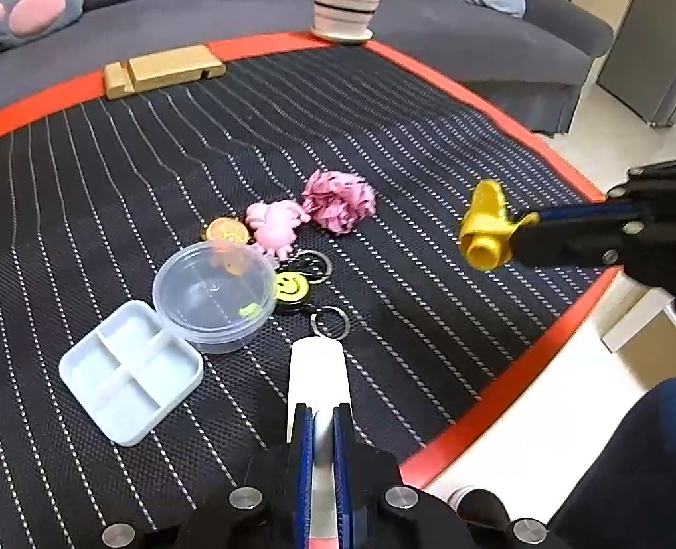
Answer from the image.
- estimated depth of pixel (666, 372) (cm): 76.4
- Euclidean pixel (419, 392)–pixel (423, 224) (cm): 12.7
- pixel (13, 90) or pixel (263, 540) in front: pixel (263, 540)
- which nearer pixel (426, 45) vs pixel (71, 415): pixel (71, 415)
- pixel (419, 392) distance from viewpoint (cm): 19.3
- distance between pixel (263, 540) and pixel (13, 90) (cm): 71.1
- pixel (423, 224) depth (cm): 27.7
